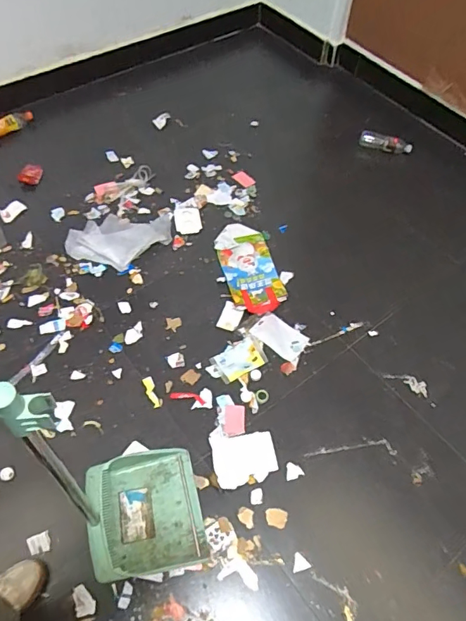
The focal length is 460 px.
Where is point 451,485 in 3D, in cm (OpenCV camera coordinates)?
(61.3, 49.2, 130.0)

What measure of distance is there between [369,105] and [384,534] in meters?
1.757

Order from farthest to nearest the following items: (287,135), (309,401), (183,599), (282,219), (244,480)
(287,135), (282,219), (309,401), (244,480), (183,599)

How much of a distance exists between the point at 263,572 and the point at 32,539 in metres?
0.580

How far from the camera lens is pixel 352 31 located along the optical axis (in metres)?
2.404

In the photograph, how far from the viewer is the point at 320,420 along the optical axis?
4.467 ft

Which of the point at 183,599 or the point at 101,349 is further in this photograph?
the point at 101,349

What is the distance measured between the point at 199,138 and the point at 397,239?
3.077 ft

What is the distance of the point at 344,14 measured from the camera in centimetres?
237.4

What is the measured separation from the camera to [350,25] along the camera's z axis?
2390mm

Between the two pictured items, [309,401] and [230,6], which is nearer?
[309,401]

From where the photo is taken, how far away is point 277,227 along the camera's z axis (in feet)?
5.819

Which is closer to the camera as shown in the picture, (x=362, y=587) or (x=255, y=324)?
(x=362, y=587)

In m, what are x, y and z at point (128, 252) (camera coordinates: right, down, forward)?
(-0.371, -0.205, 1.644)

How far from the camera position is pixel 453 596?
3.792ft

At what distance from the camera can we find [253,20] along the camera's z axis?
2.270 meters

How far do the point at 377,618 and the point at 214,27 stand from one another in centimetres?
247.3

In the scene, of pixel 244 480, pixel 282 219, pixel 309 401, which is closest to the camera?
pixel 244 480

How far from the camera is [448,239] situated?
1.915 meters

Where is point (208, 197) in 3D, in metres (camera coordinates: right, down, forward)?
(-0.095, -0.438, 1.799)

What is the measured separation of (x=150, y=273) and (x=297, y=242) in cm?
56.7

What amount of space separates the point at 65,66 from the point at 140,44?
1.216 ft

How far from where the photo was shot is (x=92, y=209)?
1747mm
